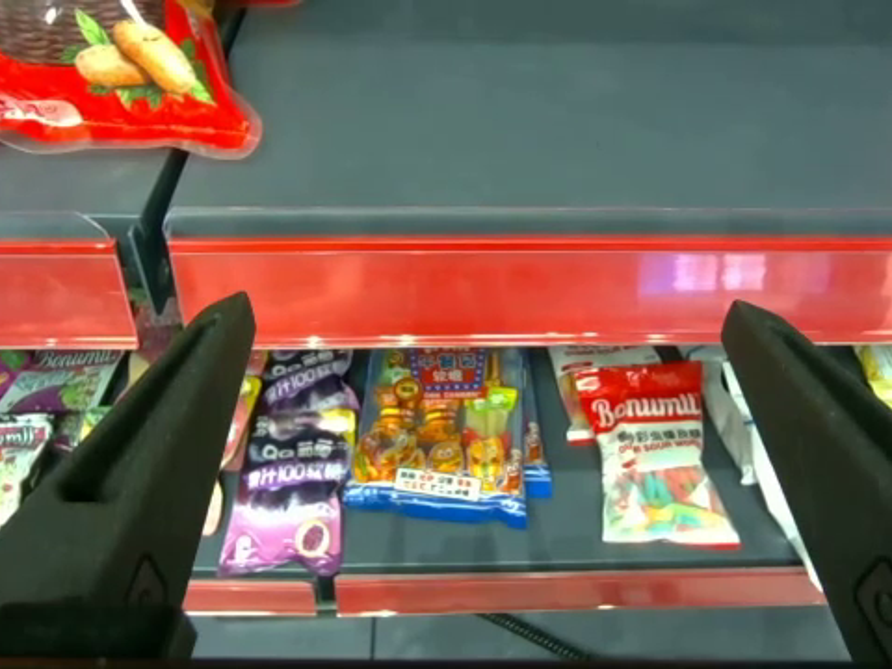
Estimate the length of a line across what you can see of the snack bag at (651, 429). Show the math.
Real size: about 16.7 cm
Endpoints: (640, 367), (671, 541)
Size in pixels = sqrt((671 - 640)^2 + (541 - 367)^2) = 177 px
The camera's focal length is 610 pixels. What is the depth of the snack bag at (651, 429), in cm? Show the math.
Distance = focal length * real size / size in pixels = 610 * 16.7 / 177 = 57.6 cm
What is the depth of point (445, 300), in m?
0.21
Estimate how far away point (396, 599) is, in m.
0.52
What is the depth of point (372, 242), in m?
0.20
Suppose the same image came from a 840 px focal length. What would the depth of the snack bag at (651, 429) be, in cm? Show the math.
Distance = focal length * real size / size in pixels = 840 * 16.7 / 177 = 79.3 cm
